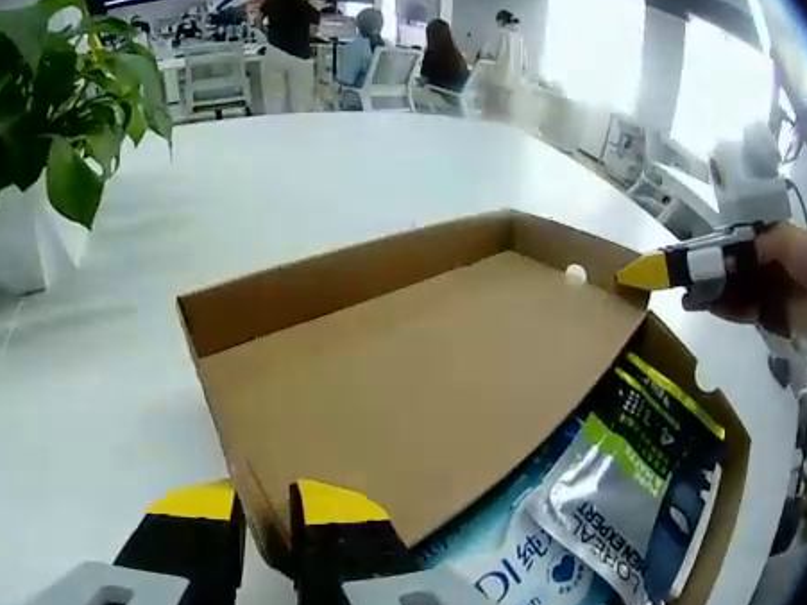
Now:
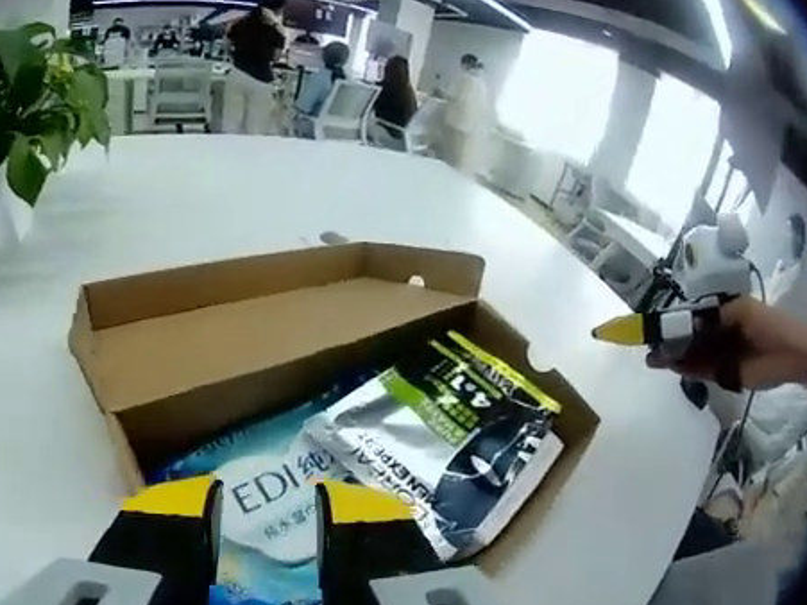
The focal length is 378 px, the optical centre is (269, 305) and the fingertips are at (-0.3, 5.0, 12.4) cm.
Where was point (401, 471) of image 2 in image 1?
[618, 542]
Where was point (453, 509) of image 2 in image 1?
[658, 570]
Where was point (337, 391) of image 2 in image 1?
[547, 453]
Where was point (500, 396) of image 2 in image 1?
[678, 427]
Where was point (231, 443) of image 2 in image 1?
[445, 546]
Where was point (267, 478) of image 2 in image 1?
[489, 578]
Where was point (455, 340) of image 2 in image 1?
[635, 365]
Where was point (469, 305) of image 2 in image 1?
[644, 319]
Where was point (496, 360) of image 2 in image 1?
[670, 383]
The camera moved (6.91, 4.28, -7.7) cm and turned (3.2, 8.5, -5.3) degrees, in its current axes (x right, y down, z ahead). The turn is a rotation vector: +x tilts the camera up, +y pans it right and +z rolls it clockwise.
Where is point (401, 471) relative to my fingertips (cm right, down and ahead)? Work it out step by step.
Match in image 1: (618, 542)
Lens distortion: too large to triangulate
Depth by eye ≈ 18.4 cm
Right of the camera ≈ 7.3 cm
Down from the camera ≈ 9.1 cm
Offset = (right, down, depth) − fingertips = (7.3, 9.1, 18.4) − (-0.3, 5.0, 12.4) = (7.6, 4.1, 6.0) cm
Between the fingers? no
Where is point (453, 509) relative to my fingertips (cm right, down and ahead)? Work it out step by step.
Match in image 1: (658, 570)
Lens distortion: too large to triangulate
Depth by eye ≈ 16.2 cm
Right of the camera ≈ 9.8 cm
Down from the camera ≈ 10.8 cm
Offset = (right, down, depth) − fingertips = (9.8, 10.8, 16.2) − (-0.3, 5.0, 12.4) = (10.1, 5.8, 3.8) cm
Between the fingers? no
